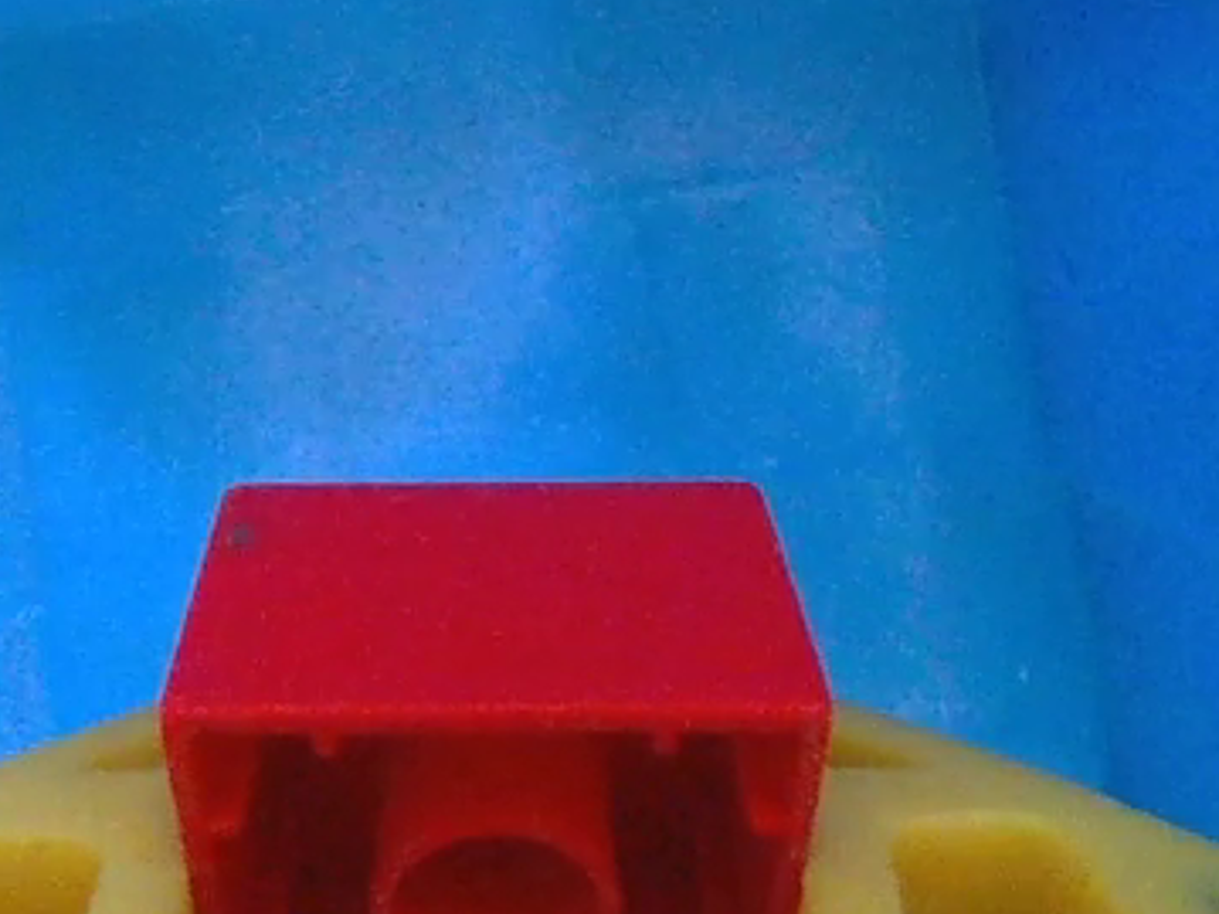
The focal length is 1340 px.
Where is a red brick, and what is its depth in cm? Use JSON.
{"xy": [497, 640], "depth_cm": 6.4}
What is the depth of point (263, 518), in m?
0.07
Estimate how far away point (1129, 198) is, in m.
0.12
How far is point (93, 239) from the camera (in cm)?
16.9
